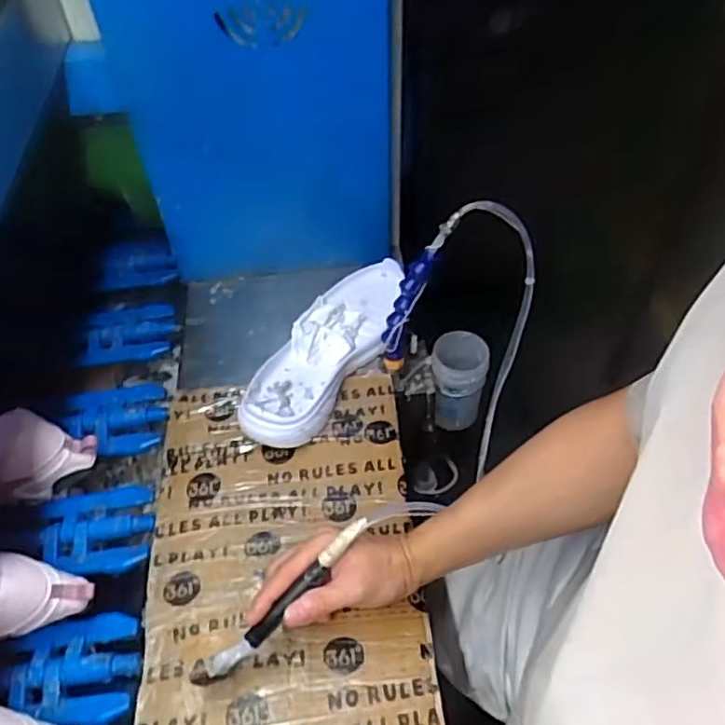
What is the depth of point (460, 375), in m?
0.824
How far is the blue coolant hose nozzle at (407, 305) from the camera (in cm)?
71.9
